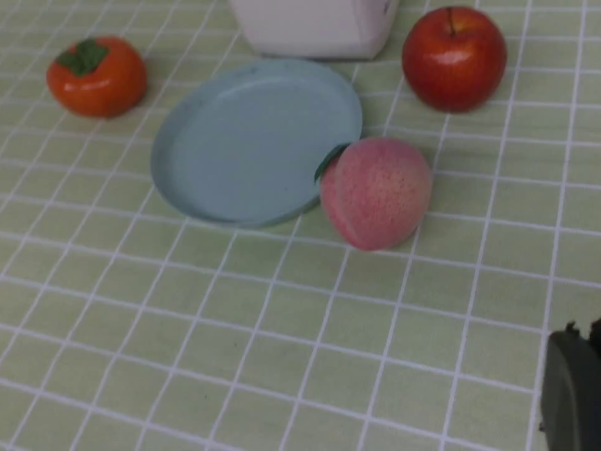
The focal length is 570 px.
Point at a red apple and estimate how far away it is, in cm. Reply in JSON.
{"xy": [456, 47], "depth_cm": 41.2}
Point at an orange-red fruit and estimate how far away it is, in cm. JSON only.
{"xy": [96, 82], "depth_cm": 51.3}
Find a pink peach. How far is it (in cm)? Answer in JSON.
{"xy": [377, 174], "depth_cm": 36.3}
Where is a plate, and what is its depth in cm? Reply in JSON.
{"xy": [246, 138], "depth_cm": 49.9}
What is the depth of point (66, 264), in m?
0.47
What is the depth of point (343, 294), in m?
0.40
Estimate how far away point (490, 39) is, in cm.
41.6
